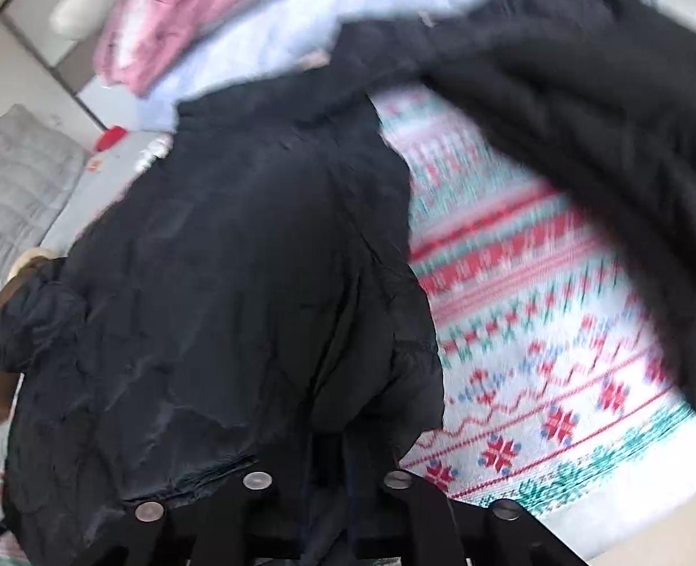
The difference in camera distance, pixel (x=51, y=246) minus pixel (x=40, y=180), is -0.167 meters.
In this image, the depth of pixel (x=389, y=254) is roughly 0.177 meters.
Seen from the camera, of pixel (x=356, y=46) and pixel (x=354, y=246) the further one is pixel (x=356, y=46).
